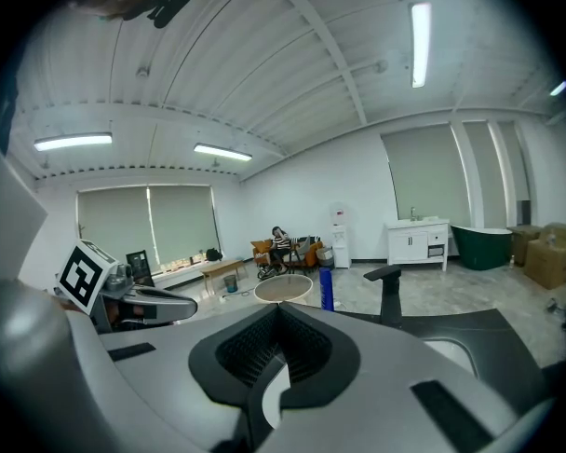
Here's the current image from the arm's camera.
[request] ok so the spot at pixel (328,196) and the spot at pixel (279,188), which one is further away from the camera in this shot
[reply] The spot at pixel (279,188) is deeper.
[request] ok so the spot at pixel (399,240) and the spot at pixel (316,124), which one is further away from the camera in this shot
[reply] The spot at pixel (316,124) is deeper.
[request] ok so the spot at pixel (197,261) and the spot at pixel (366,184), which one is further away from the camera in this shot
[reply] The spot at pixel (197,261) is deeper.
